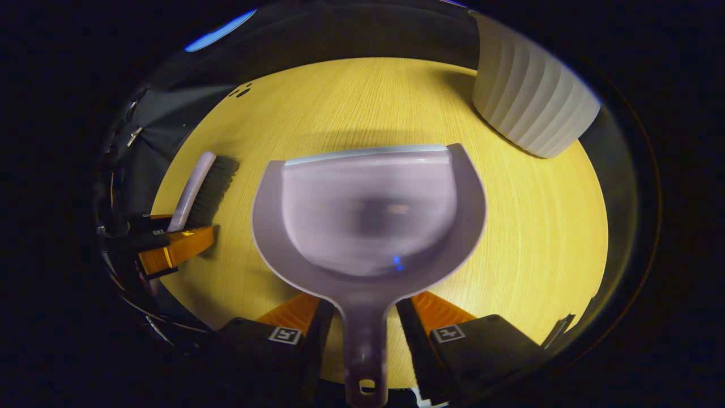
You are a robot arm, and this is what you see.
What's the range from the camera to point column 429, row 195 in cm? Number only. 15.1
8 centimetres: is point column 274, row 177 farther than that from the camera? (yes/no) yes
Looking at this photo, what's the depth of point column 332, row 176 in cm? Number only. 16.4
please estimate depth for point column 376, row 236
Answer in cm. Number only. 15.1
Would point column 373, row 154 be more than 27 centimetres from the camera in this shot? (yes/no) no
